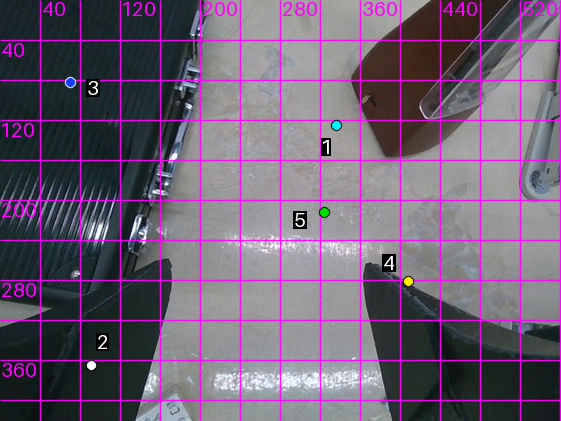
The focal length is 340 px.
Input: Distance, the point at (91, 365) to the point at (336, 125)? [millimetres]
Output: 318 mm
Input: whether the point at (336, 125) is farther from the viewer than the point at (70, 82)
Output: yes
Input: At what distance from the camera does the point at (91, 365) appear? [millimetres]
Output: 86 mm
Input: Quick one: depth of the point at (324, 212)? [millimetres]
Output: 335 mm
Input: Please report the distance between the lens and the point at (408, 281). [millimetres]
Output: 342 mm
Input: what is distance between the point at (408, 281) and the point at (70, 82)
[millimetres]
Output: 338 mm
